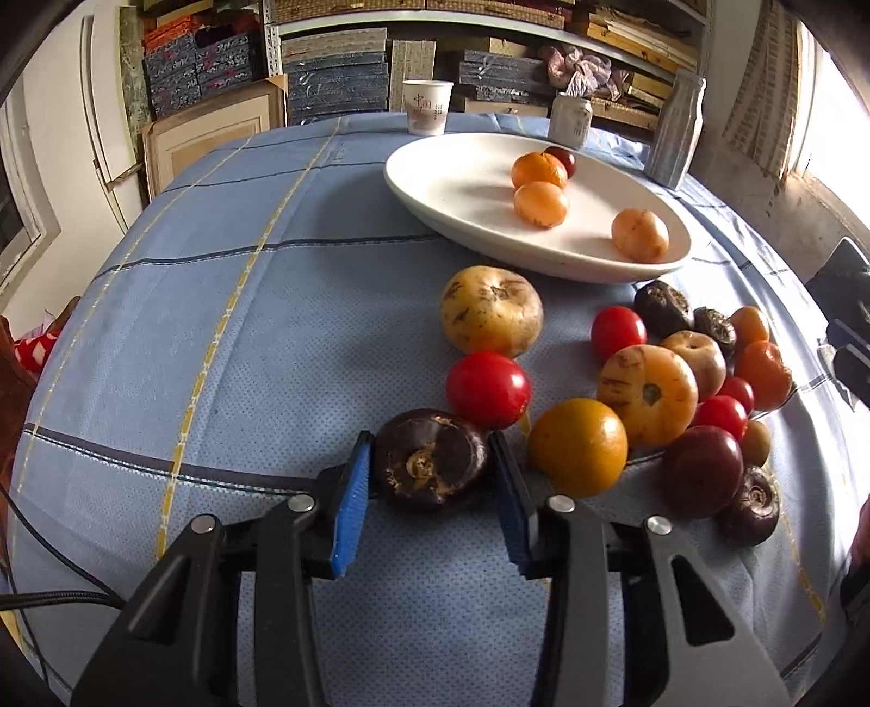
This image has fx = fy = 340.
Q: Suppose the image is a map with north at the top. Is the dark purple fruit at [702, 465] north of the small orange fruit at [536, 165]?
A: no
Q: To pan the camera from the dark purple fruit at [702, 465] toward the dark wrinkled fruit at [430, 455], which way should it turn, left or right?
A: left
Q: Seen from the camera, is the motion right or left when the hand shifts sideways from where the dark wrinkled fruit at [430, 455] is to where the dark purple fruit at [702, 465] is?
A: right
